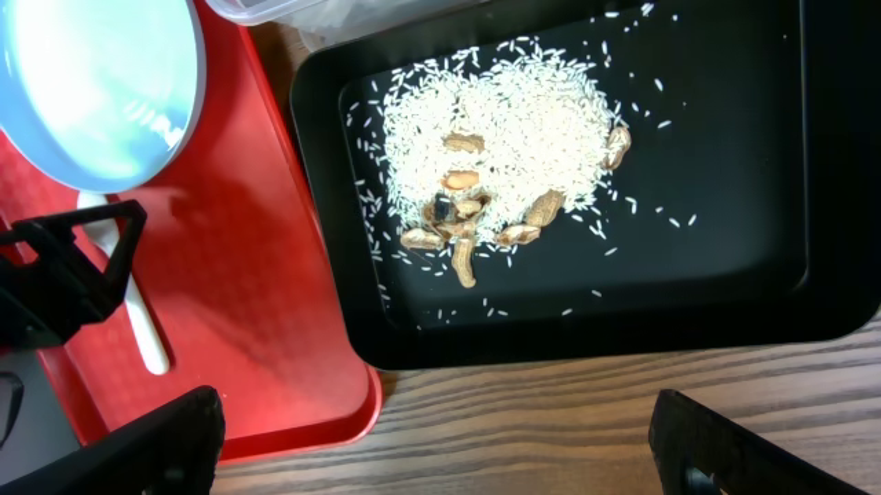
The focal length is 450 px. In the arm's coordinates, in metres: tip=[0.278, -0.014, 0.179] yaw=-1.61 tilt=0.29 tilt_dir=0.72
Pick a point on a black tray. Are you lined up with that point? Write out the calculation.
Black tray: at (757, 277)
Going straight down, the gripper lands at: (499, 239)
Offset right in the picture: about 0.143 m
Offset up in the picture: about -0.013 m
Picture right, in the arm's axes = (cos(yaw), sin(yaw)) = (cos(-1.61), sin(-1.61)) = (-0.039, -0.999)
Picture up, in the arm's axes = (-sin(yaw), cos(yaw)) = (0.999, -0.039)
Move = offset right * picture right + offset up * picture up = 0.143 * (-0.039, -0.999) + (-0.013) * (0.999, -0.039) = (-0.019, -0.142) m
New position = tip + move = (0.278, -0.014) + (-0.019, -0.142) = (0.259, -0.156) m
Distance to move = sqrt((-0.019)^2 + (-0.142)^2) = 0.143 m
Lined up (within 0.02 m)? 0.143 >= 0.02, so no
